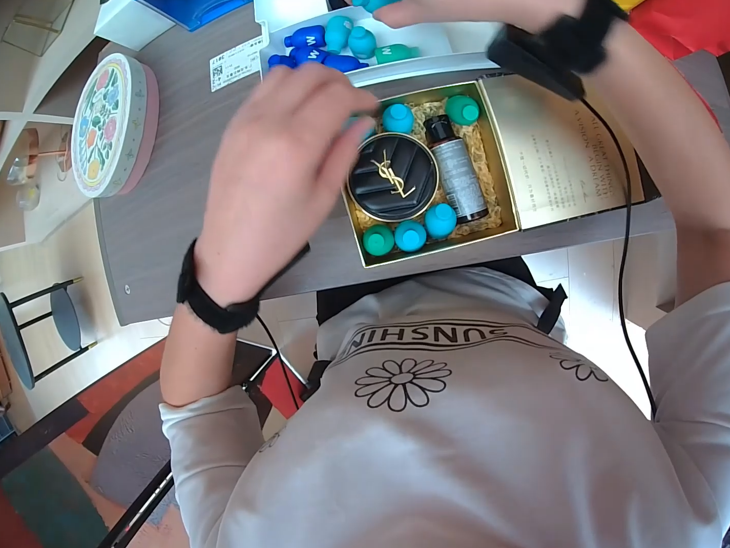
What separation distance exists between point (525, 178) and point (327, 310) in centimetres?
32.3

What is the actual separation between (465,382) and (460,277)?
0.741 feet

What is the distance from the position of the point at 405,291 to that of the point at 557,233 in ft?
0.621

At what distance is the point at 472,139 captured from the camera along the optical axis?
24.9 cm

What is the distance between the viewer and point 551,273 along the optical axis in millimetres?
918

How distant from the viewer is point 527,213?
22.2cm

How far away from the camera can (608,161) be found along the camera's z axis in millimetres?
195

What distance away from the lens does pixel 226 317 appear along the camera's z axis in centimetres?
18.2

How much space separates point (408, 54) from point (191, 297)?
27.0cm

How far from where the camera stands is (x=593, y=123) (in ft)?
0.624

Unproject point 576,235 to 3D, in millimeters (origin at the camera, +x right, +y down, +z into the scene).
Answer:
(219, -42, 273)

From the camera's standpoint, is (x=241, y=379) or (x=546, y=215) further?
(x=241, y=379)

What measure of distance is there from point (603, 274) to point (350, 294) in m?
0.969

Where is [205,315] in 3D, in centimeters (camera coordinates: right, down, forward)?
(-10.0, 2.5, 17.8)

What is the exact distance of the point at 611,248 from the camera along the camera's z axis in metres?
0.851

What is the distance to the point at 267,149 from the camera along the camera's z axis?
13.0 centimetres

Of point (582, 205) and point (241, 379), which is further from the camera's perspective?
point (241, 379)

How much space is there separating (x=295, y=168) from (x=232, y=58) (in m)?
0.288

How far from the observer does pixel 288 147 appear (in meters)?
0.129

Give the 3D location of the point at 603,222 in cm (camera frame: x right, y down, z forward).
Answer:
(25.5, -5.8, 26.4)
